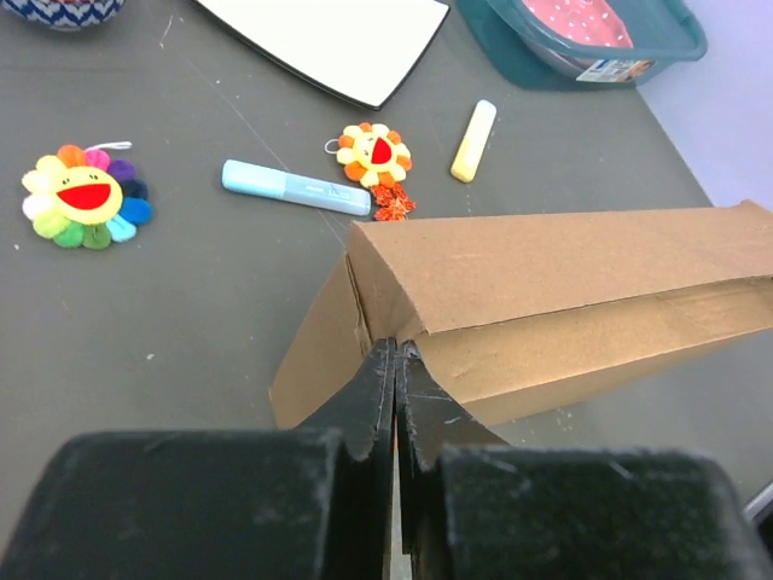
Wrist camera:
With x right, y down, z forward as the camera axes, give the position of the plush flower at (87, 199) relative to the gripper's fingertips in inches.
(-7.8, -3.1, 6.0)
